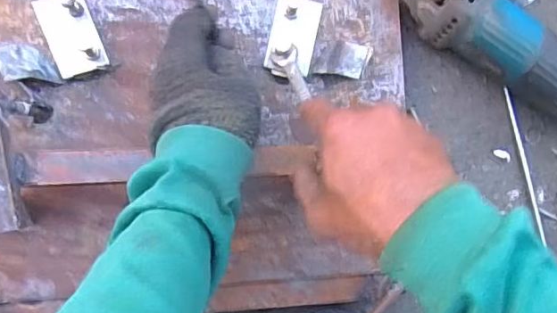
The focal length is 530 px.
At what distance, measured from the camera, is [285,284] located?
1.530 feet

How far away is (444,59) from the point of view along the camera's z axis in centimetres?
51.6

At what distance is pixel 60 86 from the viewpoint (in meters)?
0.456

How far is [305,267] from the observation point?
1.536ft

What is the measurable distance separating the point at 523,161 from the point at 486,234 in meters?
0.310

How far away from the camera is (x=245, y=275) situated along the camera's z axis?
461 millimetres

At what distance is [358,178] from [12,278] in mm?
317

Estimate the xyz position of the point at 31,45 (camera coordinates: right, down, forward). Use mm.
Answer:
(-200, -91, 450)

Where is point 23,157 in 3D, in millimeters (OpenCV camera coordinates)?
(-190, 1, 415)

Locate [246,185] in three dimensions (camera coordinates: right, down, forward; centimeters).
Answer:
(-2.6, 2.6, 46.5)

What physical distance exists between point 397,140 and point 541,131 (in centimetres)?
31.3

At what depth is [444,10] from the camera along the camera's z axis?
17.95 inches

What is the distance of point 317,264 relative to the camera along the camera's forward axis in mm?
469

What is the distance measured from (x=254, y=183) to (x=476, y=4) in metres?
0.247

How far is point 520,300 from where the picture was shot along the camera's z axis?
24.3 centimetres

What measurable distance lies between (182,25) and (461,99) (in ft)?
0.919

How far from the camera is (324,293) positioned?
0.468 m
